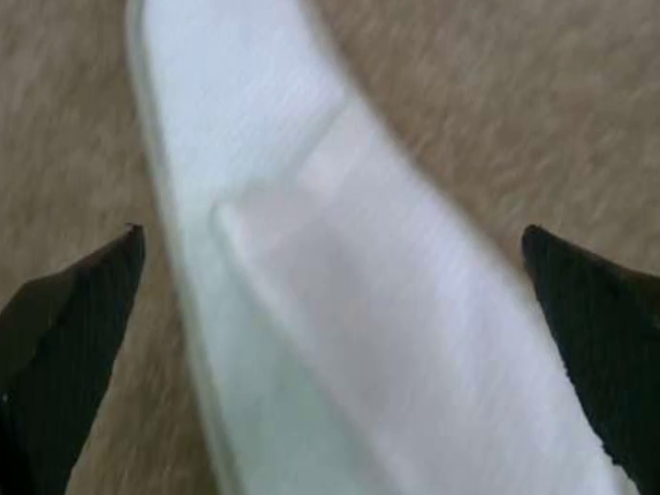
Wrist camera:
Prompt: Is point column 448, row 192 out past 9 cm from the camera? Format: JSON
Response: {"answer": true}

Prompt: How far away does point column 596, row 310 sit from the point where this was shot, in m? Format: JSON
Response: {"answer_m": 0.099}

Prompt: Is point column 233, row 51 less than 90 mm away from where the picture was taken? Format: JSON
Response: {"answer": false}

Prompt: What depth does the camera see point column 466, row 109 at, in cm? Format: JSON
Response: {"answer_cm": 20.7}

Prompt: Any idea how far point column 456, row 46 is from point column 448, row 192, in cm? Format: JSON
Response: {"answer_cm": 6.2}

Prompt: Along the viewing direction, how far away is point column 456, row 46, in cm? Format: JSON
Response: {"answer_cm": 22.1}

